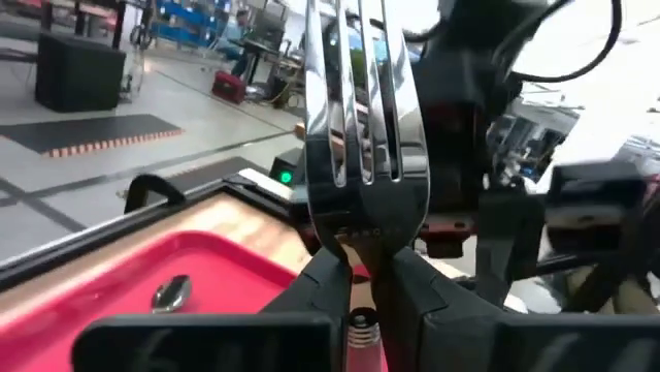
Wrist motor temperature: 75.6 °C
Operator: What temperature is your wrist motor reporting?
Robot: My wrist motor is reporting 75.6 °C.
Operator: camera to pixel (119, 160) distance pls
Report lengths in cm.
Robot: Roughly 232.1 cm
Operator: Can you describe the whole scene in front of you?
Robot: My black gripper is holding a shiny metal fork upright above a table with a reddish-pink tray, and a spoon lies in the tray. Dark robotic equipment with cables stands behind the fork. Beyond it is a large workshop or lab with a grey floor, black mats and assorted equipment.
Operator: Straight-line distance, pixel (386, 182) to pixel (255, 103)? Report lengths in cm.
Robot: Roughly 565.3 cm
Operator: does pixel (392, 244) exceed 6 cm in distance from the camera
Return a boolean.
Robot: True
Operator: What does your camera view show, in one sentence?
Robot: It shows my gripper holding a metal fork near a red tray with a spoon in it, in a cluttered workshop or lab.
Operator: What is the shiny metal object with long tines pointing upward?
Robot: It is a fork.
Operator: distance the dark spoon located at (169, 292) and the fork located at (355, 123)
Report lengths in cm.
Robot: Roughly 41.6 cm
